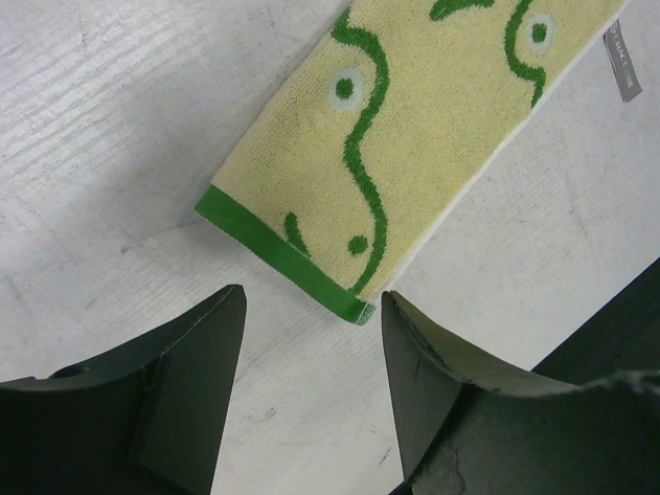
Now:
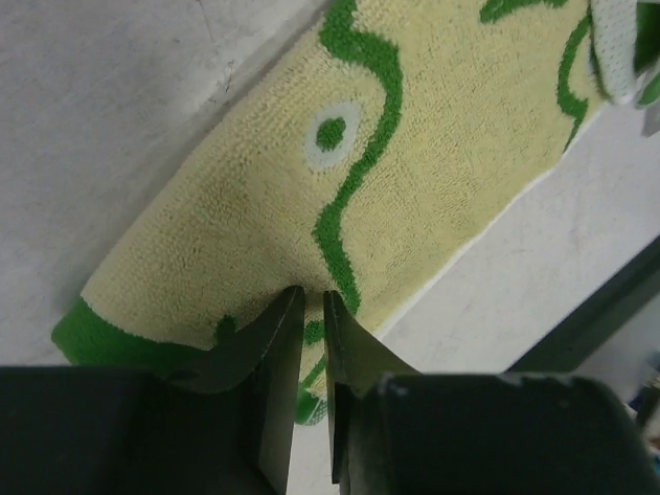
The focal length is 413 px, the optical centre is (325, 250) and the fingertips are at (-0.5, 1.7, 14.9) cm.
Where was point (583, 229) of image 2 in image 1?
[585, 211]
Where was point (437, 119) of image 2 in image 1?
[417, 82]
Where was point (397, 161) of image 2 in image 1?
[394, 110]
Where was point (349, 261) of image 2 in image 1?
[375, 185]
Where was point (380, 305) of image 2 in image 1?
[404, 227]
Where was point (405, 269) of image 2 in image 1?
[418, 197]
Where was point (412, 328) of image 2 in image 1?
[430, 276]
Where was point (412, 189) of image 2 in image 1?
[410, 132]
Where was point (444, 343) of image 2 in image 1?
[465, 304]
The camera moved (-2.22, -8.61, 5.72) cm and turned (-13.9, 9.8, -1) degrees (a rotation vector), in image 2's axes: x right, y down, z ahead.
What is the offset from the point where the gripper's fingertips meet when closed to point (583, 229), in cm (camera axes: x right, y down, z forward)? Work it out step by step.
Same point in image 1: (585, 211)
Lens distortion: small
Corrected for the turn = (585, 211) rotated by (13.9, -9.8, 1) degrees = (506, 117)
Parallax in y = 117 - 229 = -112 px
Pixels from centre = 117 - 250 = -133 px
Depth = (focal length * move down - pixels from centre * move ahead) / parallax = (413 * (-8.61) - (-133) * 5.72) / (-112) = (-3555.93 - (-760.76)) / (-112) = -2795.17 / (-112) = 25.0 cm
Right of the camera: about 15.9 cm
Down from the camera: about -1.3 cm
From the fingertips = (right, down, depth) - fingertips = (15.9, -1.3, 25.0) - (-0.5, 1.7, 14.9) = (16.4, -3.0, 10.1) cm
Between the fingers? no
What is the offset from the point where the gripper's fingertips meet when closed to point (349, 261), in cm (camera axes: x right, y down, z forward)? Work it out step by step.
Same point in image 1: (375, 185)
Lens distortion: small
Corrected for the turn = (375, 185) rotated by (13.9, -9.8, 1) degrees = (307, 77)
Parallax in y = 77 - 261 = -184 px
Pixels from centre = 77 - 250 = -173 px
Depth = (focal length * move down - pixels from centre * move ahead) / parallax = (413 * (-8.61) - (-173) * 5.72) / (-184) = (-3555.93 - (-989.56)) / (-184) = -2566.37 / (-184) = 13.9 cm
Right of the camera = (x - centre x) * depth / focal length = (349 - 325) * 13.9 / 413 = 0.8 cm
Down from the camera = (y - centre y) * depth / focal length = (261 - 250) * 13.9 / 413 = 0.4 cm
From the fingertips = (right, down, depth) - fingertips = (0.8, 0.4, 13.9) - (-0.5, 1.7, 14.9) = (1.3, -1.3, -1.0) cm
Between the fingers? maybe
